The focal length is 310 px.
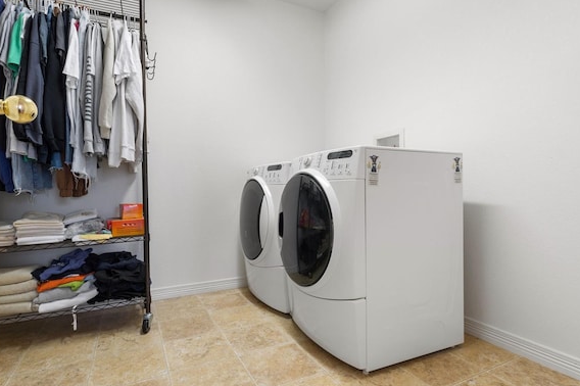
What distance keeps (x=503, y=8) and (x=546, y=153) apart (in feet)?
2.47

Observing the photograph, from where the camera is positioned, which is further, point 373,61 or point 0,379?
point 373,61

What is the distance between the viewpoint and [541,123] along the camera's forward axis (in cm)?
142

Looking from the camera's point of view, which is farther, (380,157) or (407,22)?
(407,22)

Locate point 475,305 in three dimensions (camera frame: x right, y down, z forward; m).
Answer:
(1.01, 0.61, 1.69)

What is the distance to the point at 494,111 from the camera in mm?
1595

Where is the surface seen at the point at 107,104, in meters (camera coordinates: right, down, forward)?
(-1.02, -0.49, 1.69)

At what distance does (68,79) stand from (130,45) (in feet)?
1.26

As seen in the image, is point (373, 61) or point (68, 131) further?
point (373, 61)

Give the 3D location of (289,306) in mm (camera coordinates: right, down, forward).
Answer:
(-5, 719, 1931)

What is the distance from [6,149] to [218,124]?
4.31 ft

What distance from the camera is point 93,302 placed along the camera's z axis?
1711mm

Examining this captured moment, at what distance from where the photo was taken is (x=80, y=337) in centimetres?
167

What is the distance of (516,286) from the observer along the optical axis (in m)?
1.51

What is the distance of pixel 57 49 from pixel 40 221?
92 centimetres

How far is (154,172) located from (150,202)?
0.23m

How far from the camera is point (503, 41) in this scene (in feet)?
5.09

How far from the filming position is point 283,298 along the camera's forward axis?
1939mm

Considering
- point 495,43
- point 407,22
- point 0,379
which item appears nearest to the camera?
point 0,379

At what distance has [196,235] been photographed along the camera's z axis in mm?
2373

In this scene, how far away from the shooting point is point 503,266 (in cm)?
156

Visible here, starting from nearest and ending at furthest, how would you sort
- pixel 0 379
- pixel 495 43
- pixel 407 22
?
pixel 0 379
pixel 495 43
pixel 407 22

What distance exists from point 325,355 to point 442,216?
2.88 ft
